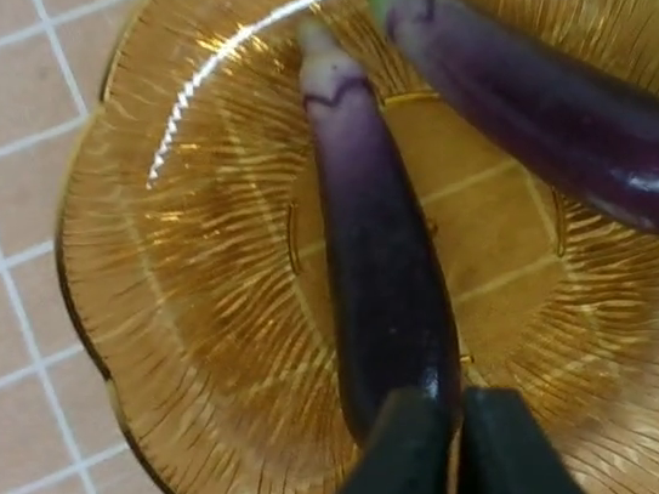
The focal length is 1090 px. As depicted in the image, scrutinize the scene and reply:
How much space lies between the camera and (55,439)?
0.404 metres

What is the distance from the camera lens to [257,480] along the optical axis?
0.374m

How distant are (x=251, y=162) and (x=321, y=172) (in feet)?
0.123

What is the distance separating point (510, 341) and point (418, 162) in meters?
0.074

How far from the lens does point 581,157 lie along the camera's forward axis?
1.171 ft

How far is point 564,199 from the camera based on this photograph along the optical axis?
15.64 inches

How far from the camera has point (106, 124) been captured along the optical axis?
37.4cm

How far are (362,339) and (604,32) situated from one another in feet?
0.464

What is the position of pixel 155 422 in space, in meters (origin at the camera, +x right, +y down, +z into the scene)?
(-0.056, 0.058, 0.371)

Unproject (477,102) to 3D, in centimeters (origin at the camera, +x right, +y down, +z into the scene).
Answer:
(5.1, -5.0, 37.6)

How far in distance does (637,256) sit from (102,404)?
199 mm

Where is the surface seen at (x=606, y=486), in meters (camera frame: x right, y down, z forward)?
(0.094, 0.081, 0.370)

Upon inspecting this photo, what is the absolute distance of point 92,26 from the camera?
0.418 meters

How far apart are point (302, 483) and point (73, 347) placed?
3.88 inches

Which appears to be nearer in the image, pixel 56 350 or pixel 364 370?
pixel 364 370

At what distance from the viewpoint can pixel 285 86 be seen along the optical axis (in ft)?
1.318

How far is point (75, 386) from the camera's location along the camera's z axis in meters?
0.405

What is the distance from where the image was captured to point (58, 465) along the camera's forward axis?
0.403 meters

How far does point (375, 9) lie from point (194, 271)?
0.374 ft
